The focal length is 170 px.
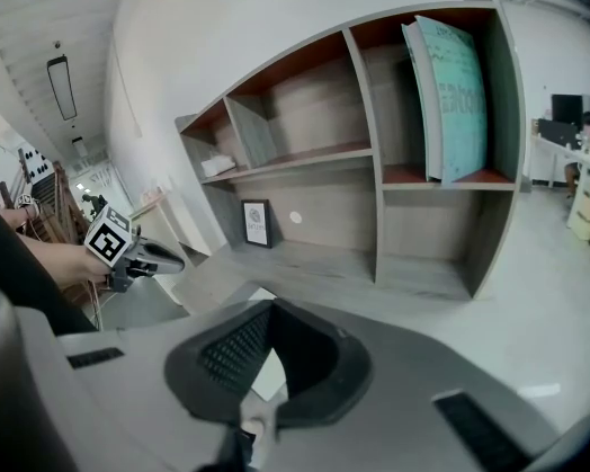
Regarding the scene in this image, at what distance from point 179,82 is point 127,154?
6.377ft

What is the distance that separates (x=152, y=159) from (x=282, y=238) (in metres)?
1.310

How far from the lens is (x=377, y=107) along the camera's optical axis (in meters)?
0.300

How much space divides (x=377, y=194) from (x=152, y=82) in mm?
1257

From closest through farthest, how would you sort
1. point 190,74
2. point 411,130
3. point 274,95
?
point 411,130 < point 274,95 < point 190,74

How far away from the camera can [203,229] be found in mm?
1163

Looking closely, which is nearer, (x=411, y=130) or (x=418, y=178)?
(x=418, y=178)

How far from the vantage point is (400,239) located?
18.34 inches

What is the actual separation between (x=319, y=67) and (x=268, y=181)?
1.291ft

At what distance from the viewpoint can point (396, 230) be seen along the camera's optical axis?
455 mm

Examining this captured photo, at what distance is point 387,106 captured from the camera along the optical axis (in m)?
0.289

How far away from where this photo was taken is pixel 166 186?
1.153 meters

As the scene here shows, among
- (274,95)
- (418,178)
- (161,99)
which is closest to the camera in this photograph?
(418,178)

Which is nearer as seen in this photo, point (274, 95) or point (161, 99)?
point (274, 95)

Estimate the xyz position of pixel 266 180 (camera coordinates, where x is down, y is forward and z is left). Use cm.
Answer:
(-20.0, 58.9, 10.3)

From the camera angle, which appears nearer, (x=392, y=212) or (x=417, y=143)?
(x=417, y=143)

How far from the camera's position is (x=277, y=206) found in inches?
25.24

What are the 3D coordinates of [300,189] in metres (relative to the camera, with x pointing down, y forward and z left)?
(-0.151, 0.543, -0.018)

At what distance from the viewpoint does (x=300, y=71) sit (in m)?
0.306

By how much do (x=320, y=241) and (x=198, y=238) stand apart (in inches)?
45.90

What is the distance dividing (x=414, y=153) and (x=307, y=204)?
1.127ft

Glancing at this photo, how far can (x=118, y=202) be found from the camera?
314.8cm

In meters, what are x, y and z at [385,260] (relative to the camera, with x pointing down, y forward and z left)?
(0.078, 0.494, -0.274)
